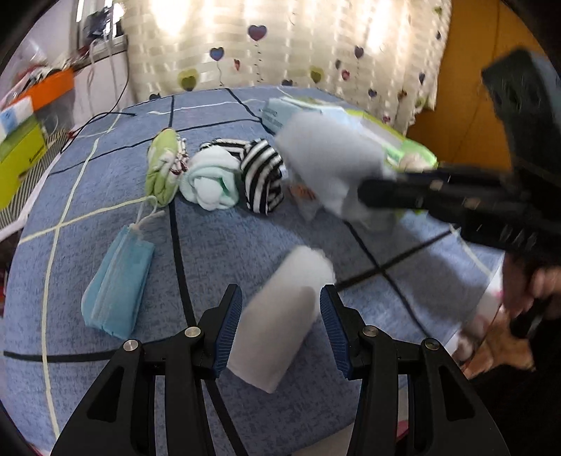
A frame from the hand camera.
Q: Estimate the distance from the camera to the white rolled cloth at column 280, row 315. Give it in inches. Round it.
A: 5 inches
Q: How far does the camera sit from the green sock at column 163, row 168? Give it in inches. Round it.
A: 7 inches
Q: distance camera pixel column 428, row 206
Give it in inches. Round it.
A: 4 inches
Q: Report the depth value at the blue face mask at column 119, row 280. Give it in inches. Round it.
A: 5 inches
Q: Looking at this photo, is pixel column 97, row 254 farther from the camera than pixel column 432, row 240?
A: no
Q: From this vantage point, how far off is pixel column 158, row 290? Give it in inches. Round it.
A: 6 inches
